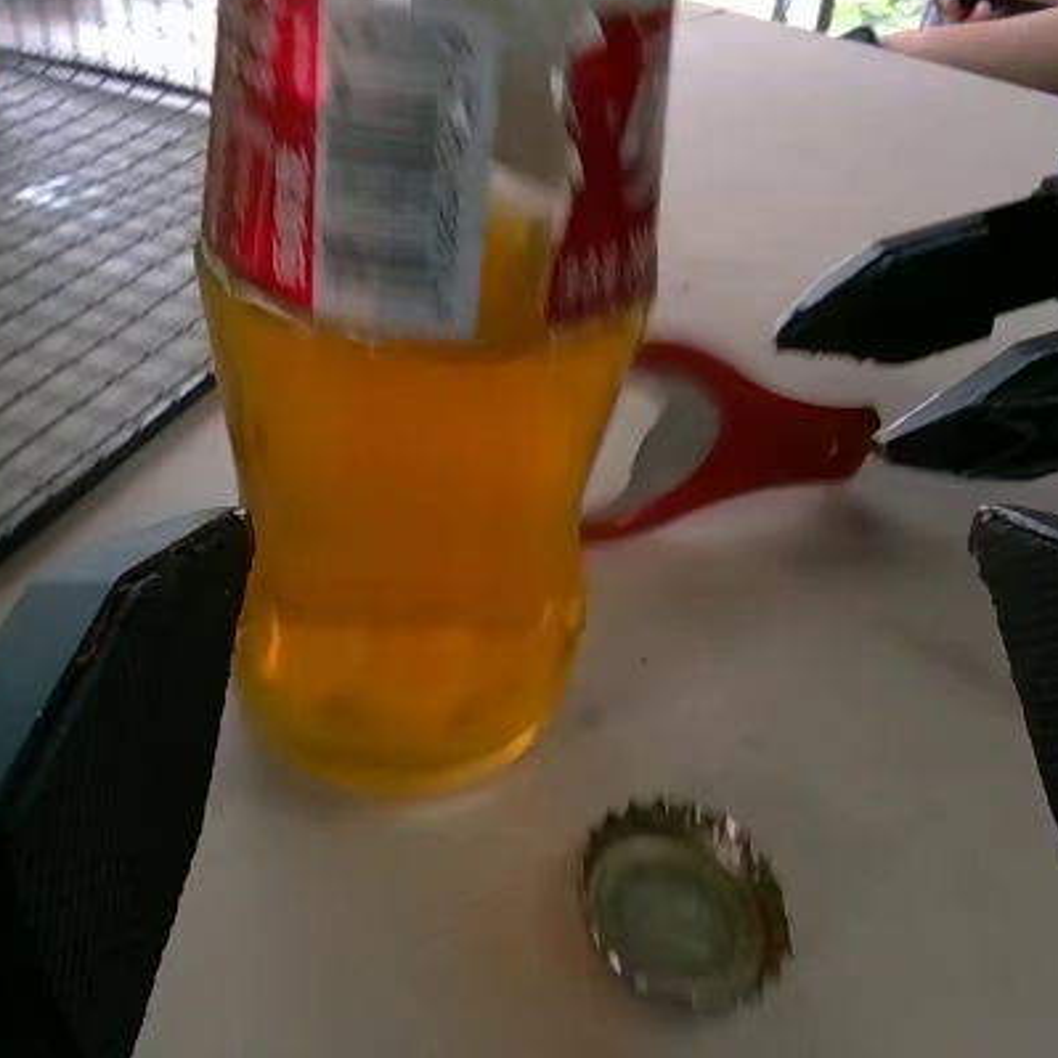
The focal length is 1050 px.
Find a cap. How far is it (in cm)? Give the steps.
Pixel: (680, 902)
Edge pixels: (587, 925), (780, 887)
Size in the image = sqrt((780 - 587)^2 + (925 - 887)^2) = 197 px
Real size: about 2.8 cm
Distance from the camera = focal length * real size / size in the image = 1050 * 2.8 / 197 = 14.9 cm
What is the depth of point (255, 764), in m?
0.16
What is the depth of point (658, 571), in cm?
20.2
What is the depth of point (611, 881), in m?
0.15
